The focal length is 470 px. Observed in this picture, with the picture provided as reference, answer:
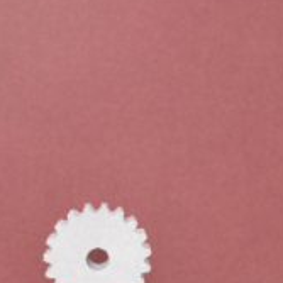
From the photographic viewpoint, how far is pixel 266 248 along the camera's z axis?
0.190 m

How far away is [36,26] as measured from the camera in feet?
0.600

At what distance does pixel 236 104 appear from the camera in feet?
0.614

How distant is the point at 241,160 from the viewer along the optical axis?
0.617ft
